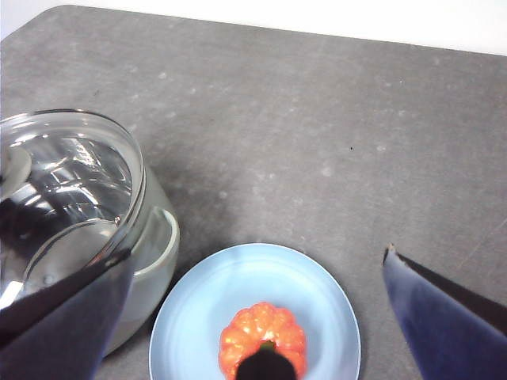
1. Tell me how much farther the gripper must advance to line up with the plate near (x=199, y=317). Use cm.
Still 18.7 cm.
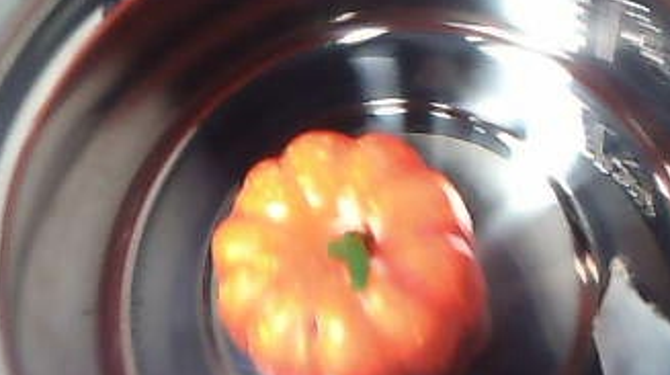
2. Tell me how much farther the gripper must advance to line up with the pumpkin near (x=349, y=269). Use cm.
Still 10.0 cm.
